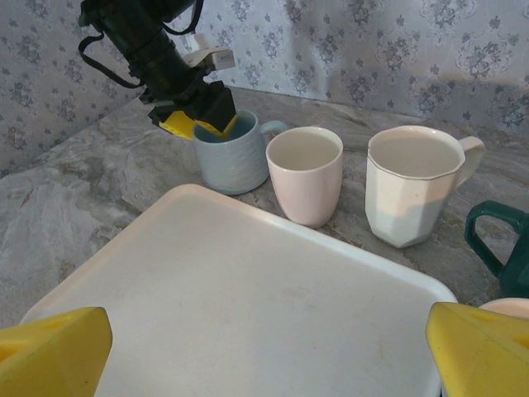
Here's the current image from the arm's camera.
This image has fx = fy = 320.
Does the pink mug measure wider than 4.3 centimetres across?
yes
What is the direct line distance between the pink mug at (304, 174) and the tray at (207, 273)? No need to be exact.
16 centimetres
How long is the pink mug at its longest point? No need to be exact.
11 centimetres
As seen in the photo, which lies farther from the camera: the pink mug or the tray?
the tray
